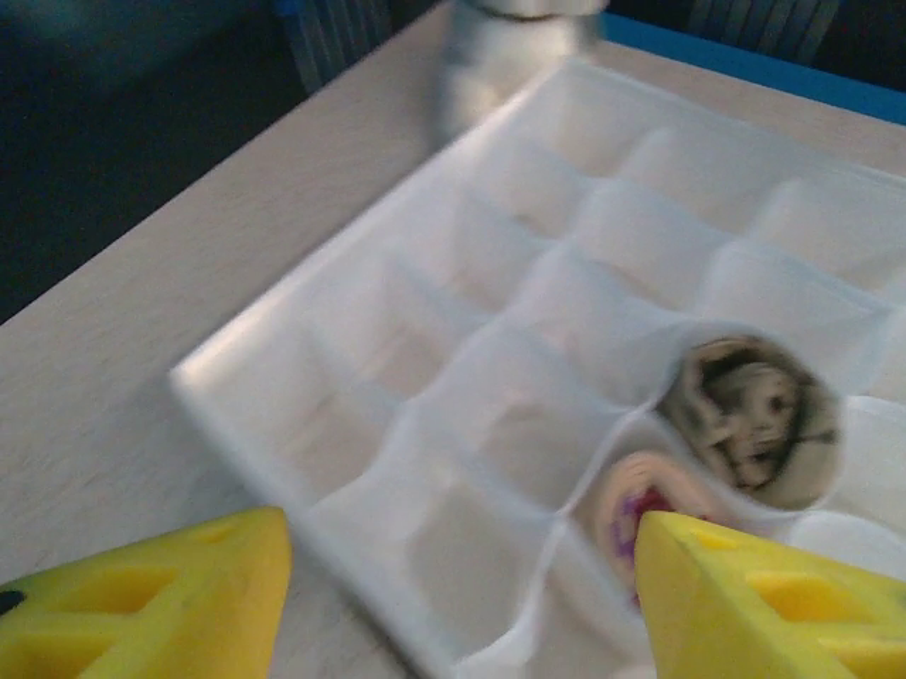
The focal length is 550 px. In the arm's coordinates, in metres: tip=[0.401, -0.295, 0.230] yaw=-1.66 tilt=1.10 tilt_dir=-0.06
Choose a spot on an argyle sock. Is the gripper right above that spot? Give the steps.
Argyle sock: pixel (750, 418)
Going straight down, the gripper lands at: (482, 667)
Error right in the image ≈ 0.119 m
Error up in the image ≈ 0.086 m
Image right, in the arm's axes = (cos(yaw), sin(yaw)) = (cos(-1.66), sin(-1.66)) = (-0.089, -0.996)
Image up, in the arm's axes = (-sin(yaw), cos(yaw)) = (0.996, -0.089)
Move = error right × image right + error up × image up = 0.119 × (-0.089, -0.996) + 0.086 × (0.996, -0.089) = (0.075, -0.126) m
Goal = tip + move = (0.401, -0.295) + (0.075, -0.126) = (0.476, -0.421) m
Length of the move = √(0.075² + (-0.126)²) = 0.147 m
Lined up (within 0.02 m)? 0.147 ≥ 0.02, so no
